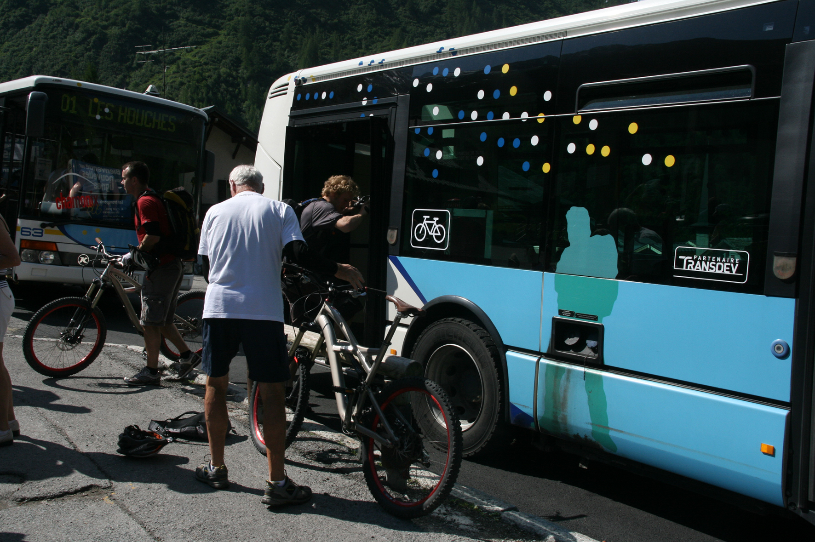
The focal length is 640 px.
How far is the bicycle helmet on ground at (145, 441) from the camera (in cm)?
384.2
